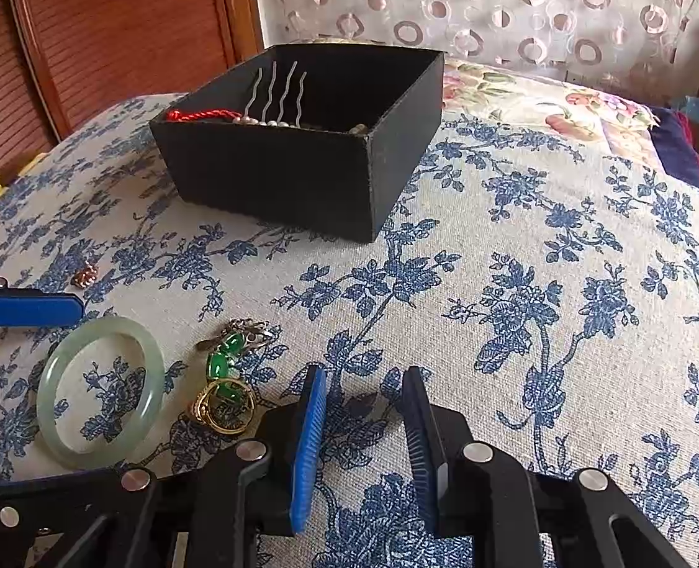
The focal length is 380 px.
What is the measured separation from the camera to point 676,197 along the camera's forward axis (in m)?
0.18

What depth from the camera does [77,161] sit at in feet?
0.95

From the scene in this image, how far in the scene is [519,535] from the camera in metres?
0.05

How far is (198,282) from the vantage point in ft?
0.56

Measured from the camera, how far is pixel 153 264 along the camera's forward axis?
182 mm

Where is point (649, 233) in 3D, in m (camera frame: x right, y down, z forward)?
(0.168, -0.029, 0.166)

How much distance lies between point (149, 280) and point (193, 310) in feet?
0.12

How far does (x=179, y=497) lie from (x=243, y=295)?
0.340 ft

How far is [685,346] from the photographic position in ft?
0.40

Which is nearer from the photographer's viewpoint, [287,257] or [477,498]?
[477,498]

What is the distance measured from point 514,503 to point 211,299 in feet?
0.47

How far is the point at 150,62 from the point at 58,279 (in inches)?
39.76

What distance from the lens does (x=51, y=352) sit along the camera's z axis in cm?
15.1

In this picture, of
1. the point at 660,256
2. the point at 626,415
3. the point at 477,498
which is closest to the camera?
the point at 477,498

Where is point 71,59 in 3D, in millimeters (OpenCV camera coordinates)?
(-684, -543, 624)

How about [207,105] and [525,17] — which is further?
[525,17]

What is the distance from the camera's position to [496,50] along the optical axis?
1.57m

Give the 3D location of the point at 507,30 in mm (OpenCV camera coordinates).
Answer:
(768, -1258, 1470)

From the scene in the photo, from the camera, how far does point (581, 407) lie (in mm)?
114

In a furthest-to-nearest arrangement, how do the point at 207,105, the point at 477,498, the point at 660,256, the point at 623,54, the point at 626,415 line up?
the point at 623,54 > the point at 207,105 > the point at 660,256 > the point at 626,415 > the point at 477,498

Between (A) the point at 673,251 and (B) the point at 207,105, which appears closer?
(A) the point at 673,251

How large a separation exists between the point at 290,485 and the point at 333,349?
0.07m

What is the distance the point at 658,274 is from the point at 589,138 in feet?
2.79
